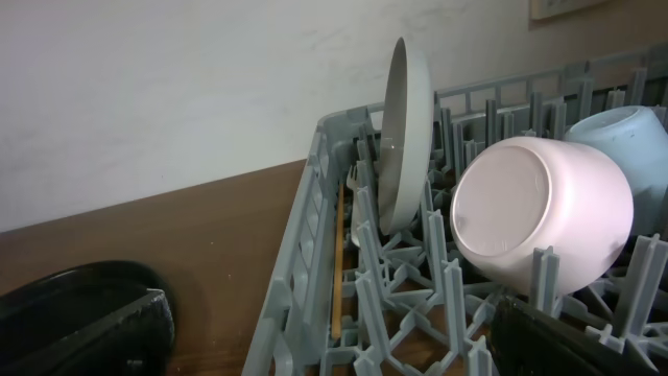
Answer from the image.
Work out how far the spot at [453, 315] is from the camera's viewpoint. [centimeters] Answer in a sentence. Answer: The spot at [453, 315] sits 22.1 cm from the camera.
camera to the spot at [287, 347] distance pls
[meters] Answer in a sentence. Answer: In this image, the depth of the spot at [287, 347] is roughly 0.198 m.
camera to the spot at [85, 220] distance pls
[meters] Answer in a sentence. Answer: Relative to the camera, the spot at [85, 220] sits at a depth of 0.639 m.
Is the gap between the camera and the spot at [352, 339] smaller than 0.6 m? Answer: Yes
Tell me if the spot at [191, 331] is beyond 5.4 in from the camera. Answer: Yes
